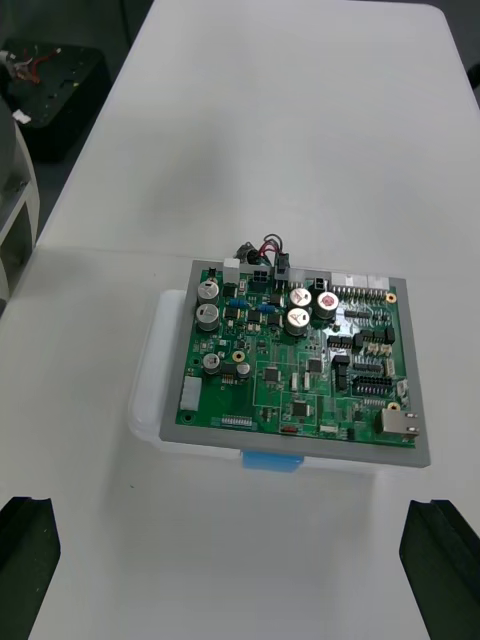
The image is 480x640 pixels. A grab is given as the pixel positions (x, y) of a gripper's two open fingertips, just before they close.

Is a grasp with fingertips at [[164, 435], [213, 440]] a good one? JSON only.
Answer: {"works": false, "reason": "misses"}

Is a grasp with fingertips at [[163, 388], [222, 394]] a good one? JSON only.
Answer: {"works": true}

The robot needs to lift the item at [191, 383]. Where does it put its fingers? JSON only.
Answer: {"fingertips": [[169, 394], [216, 395]]}

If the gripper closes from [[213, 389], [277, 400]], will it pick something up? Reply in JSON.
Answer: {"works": false, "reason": "misses"}

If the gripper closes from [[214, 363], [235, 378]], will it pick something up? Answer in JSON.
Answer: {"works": false, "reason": "too_narrow"}

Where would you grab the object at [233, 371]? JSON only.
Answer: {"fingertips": [[198, 351], [253, 392]]}

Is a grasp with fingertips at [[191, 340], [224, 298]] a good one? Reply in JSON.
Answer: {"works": false, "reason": "blocked"}

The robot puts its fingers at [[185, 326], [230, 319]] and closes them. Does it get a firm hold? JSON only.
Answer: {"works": true}

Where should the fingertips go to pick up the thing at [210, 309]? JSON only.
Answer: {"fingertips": [[183, 323], [232, 318]]}

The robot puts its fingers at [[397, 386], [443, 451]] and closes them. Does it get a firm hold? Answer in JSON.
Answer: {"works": false, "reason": "slips"}

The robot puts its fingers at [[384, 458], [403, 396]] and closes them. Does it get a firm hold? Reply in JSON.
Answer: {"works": true}

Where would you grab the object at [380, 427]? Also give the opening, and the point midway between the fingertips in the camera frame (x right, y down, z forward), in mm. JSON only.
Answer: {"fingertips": [[394, 399], [395, 453]], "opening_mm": 39, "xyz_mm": [115, 75, 279]}

